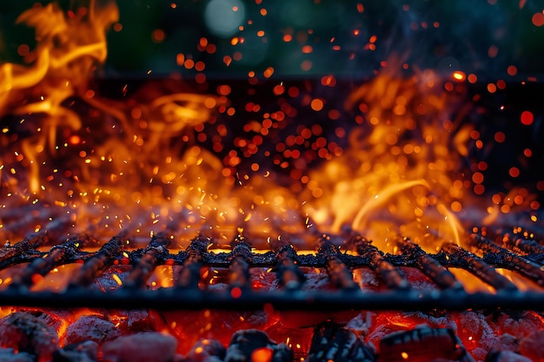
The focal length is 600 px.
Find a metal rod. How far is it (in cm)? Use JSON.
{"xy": [49, 261], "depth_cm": 53.7}
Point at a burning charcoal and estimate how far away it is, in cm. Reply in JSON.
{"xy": [91, 330], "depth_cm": 52.2}
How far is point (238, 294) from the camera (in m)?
0.455
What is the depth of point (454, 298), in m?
0.455
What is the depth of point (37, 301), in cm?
45.2
